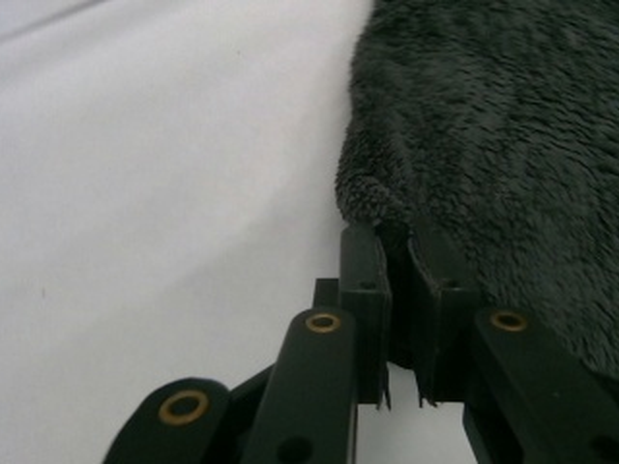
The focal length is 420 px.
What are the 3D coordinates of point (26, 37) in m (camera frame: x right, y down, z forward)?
(-0.097, -0.067, 0.152)

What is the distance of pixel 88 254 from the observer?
0.126m

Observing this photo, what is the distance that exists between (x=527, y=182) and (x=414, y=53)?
2.51 inches

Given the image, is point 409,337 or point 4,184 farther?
point 4,184

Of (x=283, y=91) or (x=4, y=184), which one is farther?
(x=283, y=91)

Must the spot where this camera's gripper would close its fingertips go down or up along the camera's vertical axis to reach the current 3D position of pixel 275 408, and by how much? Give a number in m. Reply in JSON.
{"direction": "down", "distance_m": 0.017}

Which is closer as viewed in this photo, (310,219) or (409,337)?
(409,337)

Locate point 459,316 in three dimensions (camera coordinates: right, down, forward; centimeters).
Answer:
(2.7, 1.5, 7.2)

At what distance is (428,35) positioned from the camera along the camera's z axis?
0.515 feet

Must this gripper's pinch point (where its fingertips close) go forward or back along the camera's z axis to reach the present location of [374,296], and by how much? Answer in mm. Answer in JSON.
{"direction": "back", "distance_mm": 38}

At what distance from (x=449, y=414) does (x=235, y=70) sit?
0.137m

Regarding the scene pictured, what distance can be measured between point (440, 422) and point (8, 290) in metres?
0.124

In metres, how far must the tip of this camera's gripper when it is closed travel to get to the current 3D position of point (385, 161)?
0.026

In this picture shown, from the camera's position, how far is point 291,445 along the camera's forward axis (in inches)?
1.97

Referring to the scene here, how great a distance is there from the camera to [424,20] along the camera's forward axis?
0.160 m

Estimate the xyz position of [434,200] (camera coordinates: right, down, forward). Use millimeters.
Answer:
(34, -9, 113)

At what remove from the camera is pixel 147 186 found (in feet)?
0.446

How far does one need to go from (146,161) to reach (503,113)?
12.1 cm

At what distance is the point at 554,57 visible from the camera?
159mm

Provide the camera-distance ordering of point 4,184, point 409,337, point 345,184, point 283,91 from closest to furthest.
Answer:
point 409,337 → point 345,184 → point 4,184 → point 283,91

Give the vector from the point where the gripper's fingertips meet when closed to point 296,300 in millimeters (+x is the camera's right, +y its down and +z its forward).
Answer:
(-24, 14, 16)

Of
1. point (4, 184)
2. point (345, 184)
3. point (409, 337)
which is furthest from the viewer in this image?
point (4, 184)

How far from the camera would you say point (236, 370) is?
0.117 meters

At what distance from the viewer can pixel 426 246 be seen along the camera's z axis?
86 mm

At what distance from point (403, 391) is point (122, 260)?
89mm

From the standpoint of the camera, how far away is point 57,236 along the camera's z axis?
127 mm

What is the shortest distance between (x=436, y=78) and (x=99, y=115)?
0.114 m
